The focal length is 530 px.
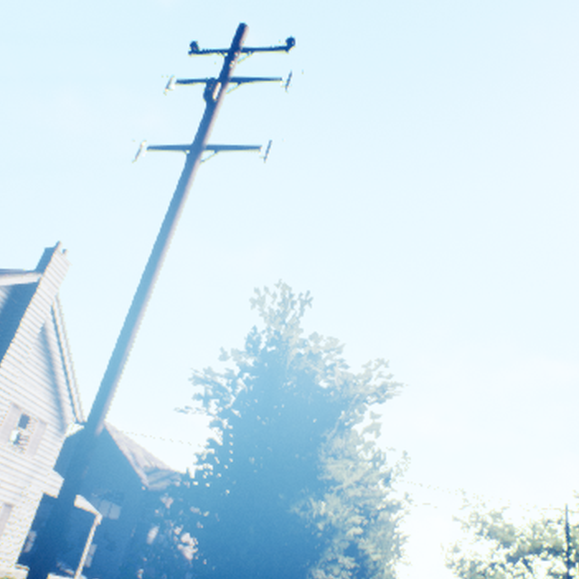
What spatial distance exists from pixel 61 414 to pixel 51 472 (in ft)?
8.34

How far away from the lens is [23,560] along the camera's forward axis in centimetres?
3017

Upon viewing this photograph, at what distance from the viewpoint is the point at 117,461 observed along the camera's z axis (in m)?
37.8

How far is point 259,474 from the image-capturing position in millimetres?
7685

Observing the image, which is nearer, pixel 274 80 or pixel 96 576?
pixel 274 80

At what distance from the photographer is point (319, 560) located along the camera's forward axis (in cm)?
716

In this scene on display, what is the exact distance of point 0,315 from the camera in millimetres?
19610

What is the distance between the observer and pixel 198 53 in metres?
10.7

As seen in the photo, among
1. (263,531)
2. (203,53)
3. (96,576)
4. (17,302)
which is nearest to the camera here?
(263,531)

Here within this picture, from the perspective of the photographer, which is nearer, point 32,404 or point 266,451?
point 266,451

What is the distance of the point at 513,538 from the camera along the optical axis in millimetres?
60458

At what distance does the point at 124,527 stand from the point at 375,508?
32.5m

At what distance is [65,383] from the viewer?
2302 cm

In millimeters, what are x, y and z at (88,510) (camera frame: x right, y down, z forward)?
(-10198, 11288, 25285)

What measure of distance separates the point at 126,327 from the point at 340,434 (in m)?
3.78

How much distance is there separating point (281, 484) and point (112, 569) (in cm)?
3273

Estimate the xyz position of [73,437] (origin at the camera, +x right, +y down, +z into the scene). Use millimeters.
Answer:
(-16643, 11615, 39121)

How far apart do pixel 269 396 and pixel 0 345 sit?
593 inches

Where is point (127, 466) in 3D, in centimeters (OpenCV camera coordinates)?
(-1178, 1302, 3682)

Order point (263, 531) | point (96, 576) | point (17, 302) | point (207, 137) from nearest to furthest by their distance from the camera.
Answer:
point (263, 531), point (207, 137), point (17, 302), point (96, 576)

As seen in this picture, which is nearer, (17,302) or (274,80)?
(274,80)

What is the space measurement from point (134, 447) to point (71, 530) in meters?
8.22

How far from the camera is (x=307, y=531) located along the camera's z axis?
694 cm
